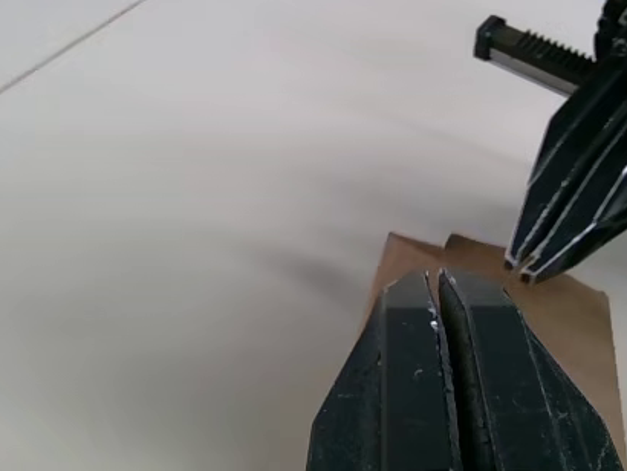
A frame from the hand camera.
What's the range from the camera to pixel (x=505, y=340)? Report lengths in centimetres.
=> 7 centimetres
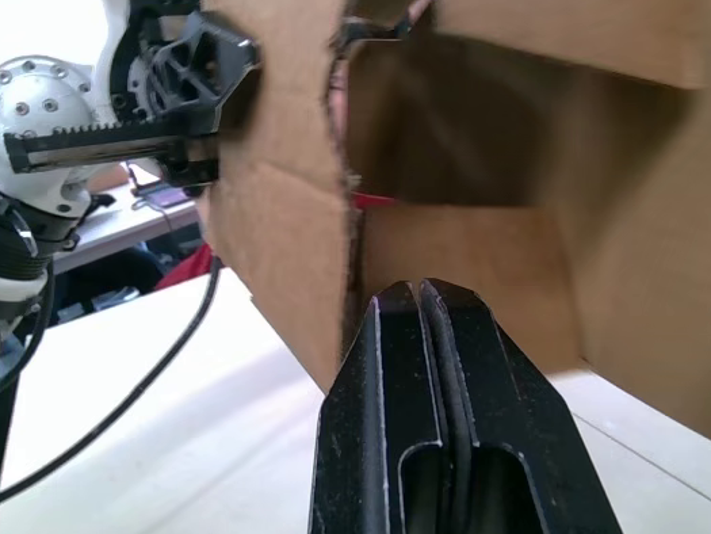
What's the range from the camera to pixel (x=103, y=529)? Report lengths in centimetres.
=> 33 centimetres
